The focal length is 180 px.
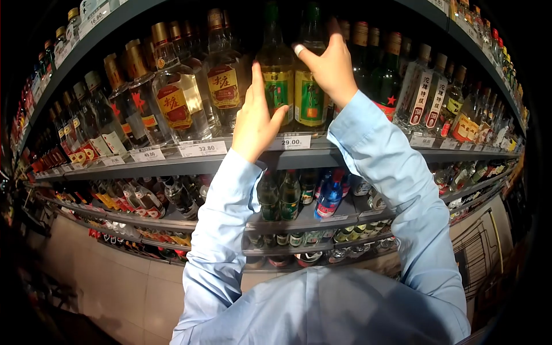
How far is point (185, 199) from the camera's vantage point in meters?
0.555

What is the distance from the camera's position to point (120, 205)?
601mm

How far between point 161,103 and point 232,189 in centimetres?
19.8

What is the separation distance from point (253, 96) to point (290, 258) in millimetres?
1115

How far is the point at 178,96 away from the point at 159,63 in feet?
0.226

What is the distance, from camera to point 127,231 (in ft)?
2.714

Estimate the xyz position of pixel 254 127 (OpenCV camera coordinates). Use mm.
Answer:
(-18, -65, 261)

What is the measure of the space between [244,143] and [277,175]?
0.240 m

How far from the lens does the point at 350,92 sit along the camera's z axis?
207 millimetres

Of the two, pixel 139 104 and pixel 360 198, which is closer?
pixel 139 104

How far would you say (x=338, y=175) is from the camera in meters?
0.458

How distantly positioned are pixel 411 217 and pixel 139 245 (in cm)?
150.5

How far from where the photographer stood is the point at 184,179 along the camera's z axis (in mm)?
553

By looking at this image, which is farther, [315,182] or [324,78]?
[315,182]

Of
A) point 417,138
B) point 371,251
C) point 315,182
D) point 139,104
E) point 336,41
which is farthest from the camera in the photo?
point 371,251

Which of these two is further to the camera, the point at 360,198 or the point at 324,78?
the point at 360,198

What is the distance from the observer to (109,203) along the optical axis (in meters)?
0.611

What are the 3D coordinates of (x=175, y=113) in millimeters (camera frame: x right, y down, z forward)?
(-160, -101, 272)

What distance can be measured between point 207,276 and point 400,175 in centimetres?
34.0

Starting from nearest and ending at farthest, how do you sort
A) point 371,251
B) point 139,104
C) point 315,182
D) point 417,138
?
1. point 139,104
2. point 417,138
3. point 315,182
4. point 371,251

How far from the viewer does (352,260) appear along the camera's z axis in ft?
3.653

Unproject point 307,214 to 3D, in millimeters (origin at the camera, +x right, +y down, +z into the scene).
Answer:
(144, 156, 607)

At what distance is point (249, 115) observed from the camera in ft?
0.870
